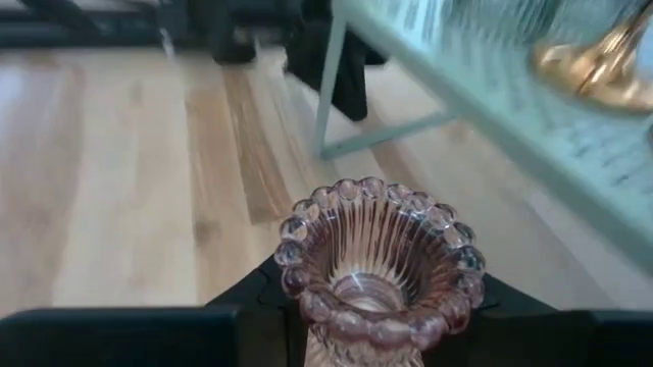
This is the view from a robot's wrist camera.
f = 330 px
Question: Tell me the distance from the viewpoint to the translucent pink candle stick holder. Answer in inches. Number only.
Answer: 3.7

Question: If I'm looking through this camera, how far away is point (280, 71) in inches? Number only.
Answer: 16.0

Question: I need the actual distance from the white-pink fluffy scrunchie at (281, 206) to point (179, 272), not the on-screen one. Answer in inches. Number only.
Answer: Not visible

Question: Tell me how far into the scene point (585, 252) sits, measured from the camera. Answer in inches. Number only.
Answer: 11.0

